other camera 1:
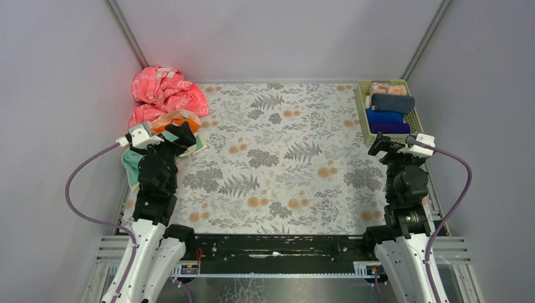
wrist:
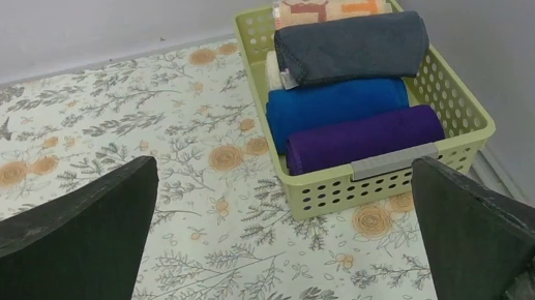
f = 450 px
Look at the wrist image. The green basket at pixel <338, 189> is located 29 cm from the end effector's fingertips.
